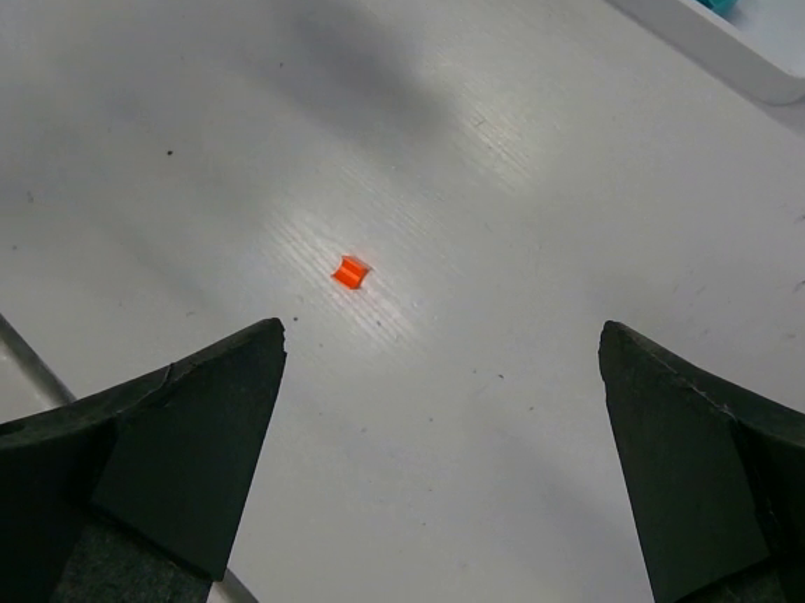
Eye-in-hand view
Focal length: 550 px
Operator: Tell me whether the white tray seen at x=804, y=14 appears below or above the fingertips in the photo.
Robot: above
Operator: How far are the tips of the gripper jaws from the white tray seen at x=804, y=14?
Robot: 11 in
